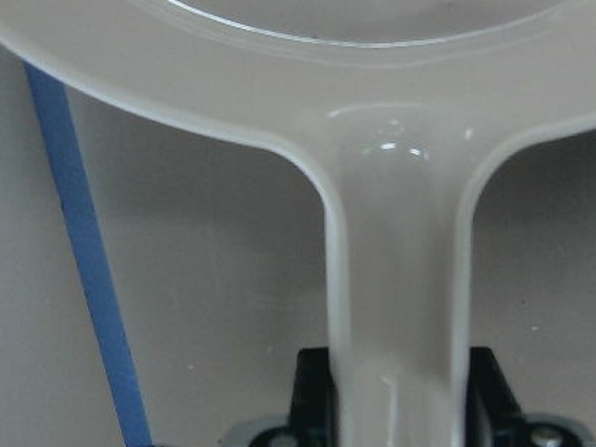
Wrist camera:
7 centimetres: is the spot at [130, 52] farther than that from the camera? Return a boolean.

True

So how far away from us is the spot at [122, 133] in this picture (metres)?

Its depth is about 0.204 metres.

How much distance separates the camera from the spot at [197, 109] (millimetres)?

It's 151 millimetres away.

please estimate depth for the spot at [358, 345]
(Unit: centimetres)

I'd estimate 15.7 centimetres.

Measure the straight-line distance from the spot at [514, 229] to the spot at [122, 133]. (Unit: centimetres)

Roughly 12.3 centimetres.

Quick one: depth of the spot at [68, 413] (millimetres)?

241 millimetres, roughly.

